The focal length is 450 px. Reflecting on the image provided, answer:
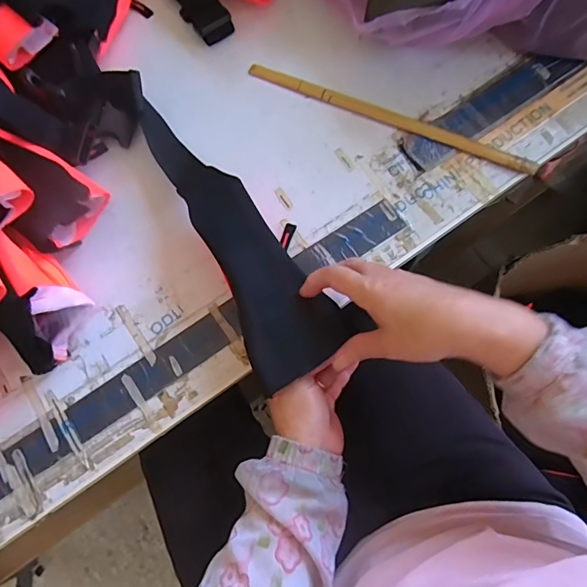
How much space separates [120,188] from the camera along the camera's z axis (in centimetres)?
49.5

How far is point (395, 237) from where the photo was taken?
18.51 inches

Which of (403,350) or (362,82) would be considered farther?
(362,82)

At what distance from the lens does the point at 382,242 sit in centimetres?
46.9

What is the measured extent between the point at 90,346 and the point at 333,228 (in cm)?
28.0

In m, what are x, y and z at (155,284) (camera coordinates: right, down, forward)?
(-0.146, -0.010, 0.473)

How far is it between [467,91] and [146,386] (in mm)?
477

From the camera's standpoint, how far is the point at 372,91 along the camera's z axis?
20.14 inches

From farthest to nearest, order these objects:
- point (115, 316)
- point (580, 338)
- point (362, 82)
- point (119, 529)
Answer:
point (119, 529) → point (362, 82) → point (115, 316) → point (580, 338)

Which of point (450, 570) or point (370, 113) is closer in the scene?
point (450, 570)

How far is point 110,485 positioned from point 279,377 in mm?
920

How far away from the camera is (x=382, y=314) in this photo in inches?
13.46

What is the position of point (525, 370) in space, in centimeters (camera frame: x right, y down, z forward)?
(15.5, 5.2, 29.9)

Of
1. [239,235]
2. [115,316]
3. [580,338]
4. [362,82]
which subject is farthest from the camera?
[362,82]

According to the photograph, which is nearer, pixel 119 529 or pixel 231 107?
pixel 231 107

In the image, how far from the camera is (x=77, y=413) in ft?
1.443

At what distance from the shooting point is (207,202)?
0.427 m

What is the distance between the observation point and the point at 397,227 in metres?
0.471

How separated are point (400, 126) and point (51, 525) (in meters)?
1.091

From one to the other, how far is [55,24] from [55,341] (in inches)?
13.63

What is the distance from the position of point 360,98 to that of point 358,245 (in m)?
0.179

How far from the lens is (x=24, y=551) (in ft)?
3.157

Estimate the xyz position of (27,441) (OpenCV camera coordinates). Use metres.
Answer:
(-0.259, 0.144, 0.434)
